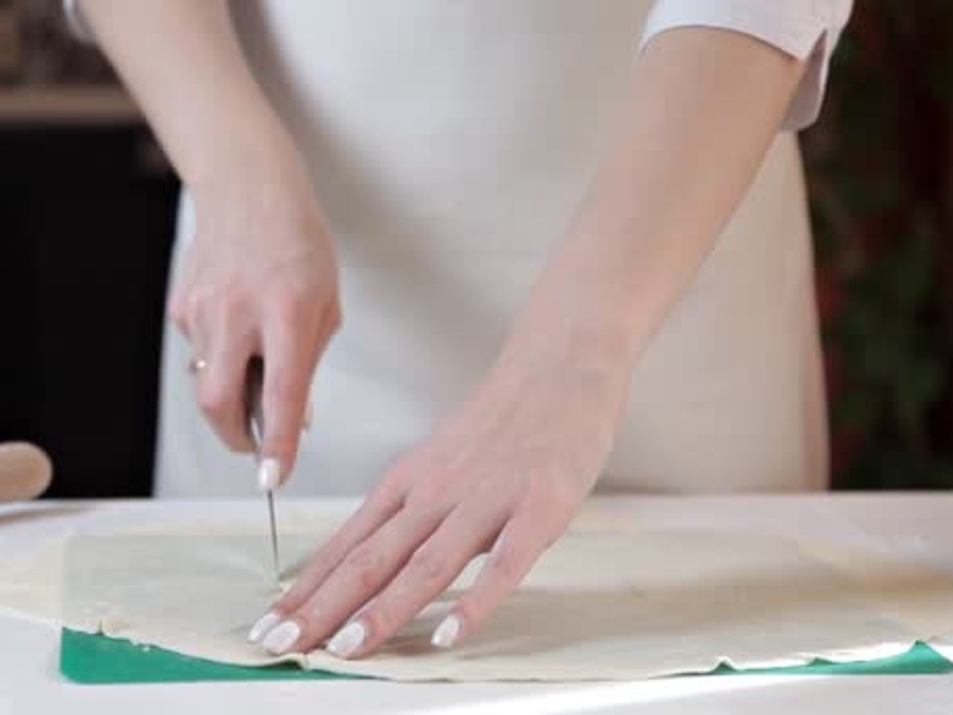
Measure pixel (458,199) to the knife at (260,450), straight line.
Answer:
0.30 m
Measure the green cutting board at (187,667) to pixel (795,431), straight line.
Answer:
0.52 m
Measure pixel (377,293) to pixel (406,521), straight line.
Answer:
0.36 m
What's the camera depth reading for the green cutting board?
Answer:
0.97 m
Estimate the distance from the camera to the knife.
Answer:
1.10 m
